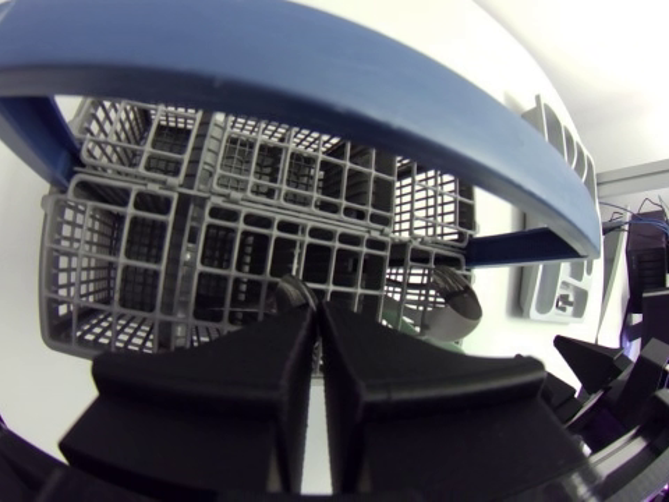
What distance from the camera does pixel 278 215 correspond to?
0.128 metres

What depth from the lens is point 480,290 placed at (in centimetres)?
36.7

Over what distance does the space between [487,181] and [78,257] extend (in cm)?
13.2

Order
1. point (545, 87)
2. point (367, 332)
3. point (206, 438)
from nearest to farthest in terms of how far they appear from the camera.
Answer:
1. point (206, 438)
2. point (367, 332)
3. point (545, 87)

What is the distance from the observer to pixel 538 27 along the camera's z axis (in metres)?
0.459

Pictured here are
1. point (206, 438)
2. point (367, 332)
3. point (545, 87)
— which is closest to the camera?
point (206, 438)

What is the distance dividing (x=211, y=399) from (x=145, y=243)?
0.671ft

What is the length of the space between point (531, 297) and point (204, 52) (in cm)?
46.6

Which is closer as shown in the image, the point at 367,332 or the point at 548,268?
the point at 367,332

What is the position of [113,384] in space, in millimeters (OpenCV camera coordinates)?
(-33, 21, 36)

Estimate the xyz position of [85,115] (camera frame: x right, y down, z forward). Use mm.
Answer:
(-103, -54, 92)

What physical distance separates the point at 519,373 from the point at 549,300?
49.8 centimetres

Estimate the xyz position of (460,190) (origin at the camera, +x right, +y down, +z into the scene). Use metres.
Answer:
(0.082, -0.038, 0.191)

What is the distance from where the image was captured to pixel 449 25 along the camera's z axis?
388mm

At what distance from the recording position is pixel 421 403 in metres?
0.040

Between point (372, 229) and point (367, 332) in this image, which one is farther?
point (372, 229)

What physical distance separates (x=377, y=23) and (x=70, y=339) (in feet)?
1.395

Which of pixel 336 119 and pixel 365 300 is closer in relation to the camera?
pixel 336 119

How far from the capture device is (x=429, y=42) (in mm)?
359

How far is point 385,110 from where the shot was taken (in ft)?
0.118

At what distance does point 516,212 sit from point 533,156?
0.436 metres

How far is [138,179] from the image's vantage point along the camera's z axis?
103mm

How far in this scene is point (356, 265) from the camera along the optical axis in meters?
0.150
